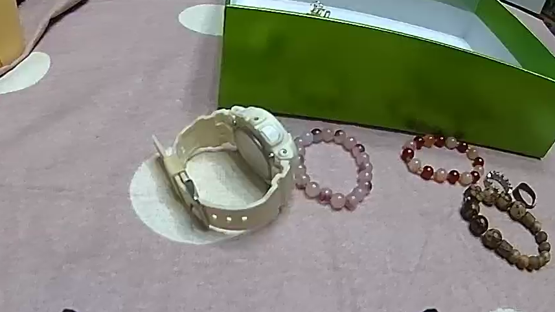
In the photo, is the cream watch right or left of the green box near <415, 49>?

left

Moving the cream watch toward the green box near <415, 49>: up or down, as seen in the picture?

up

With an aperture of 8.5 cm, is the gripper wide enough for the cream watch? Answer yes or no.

Yes

